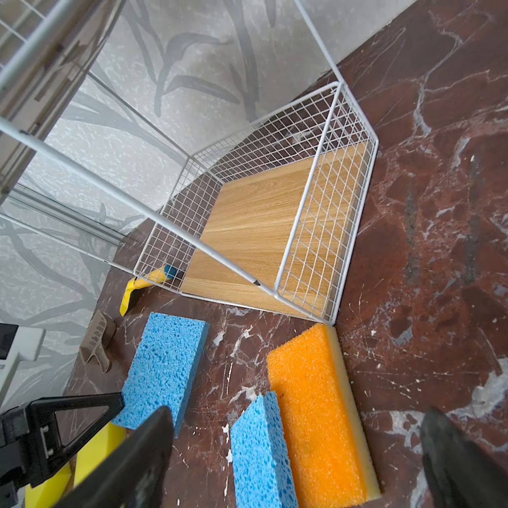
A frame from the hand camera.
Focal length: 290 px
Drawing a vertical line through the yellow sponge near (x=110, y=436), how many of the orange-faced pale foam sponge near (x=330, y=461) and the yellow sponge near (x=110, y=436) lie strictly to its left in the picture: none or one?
None.
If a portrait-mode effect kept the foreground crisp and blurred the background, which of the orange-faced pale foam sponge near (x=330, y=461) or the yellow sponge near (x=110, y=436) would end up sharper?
The orange-faced pale foam sponge.
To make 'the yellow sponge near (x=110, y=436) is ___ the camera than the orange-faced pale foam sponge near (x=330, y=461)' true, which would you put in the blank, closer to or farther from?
Farther from.
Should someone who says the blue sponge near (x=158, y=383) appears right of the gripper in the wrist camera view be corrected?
Yes.
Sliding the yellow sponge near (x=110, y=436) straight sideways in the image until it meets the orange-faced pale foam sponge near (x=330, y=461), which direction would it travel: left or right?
Right.
